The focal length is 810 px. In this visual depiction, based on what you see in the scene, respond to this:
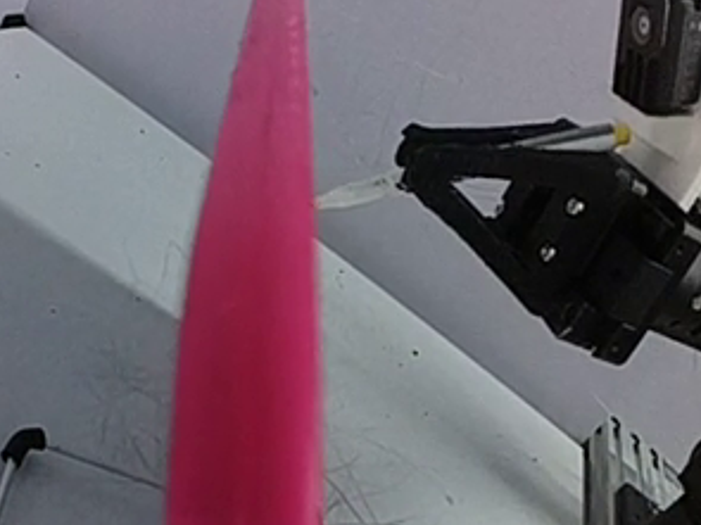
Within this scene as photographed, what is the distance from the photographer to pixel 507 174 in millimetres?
291

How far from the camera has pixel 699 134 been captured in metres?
0.293

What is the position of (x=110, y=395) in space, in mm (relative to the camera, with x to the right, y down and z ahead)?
(-133, 73, 430)

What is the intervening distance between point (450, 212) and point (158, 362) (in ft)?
0.826

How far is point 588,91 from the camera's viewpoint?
2.284 feet

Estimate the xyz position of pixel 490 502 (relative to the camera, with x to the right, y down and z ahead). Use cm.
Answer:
(10.6, 17.7, 58.0)

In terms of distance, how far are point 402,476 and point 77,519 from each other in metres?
0.253

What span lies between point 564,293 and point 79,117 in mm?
510

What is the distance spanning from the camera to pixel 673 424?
0.770 metres

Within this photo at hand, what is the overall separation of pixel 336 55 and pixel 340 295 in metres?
0.228

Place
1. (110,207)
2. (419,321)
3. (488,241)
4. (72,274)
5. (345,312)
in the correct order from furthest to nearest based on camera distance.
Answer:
(419,321) → (345,312) → (110,207) → (72,274) → (488,241)

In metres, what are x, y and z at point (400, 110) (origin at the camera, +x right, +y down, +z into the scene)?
(0.047, -0.141, 0.746)

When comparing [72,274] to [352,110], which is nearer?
[72,274]

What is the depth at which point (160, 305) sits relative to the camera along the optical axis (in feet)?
1.736

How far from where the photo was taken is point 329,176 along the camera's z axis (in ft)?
2.563

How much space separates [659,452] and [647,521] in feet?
0.468

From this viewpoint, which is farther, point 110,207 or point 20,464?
point 110,207

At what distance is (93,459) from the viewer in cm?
38.6

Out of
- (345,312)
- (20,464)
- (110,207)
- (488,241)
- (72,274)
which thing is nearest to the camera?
(488,241)

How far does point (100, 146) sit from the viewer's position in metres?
0.656

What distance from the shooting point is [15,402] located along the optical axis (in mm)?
384

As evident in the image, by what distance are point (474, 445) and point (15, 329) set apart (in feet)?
1.217
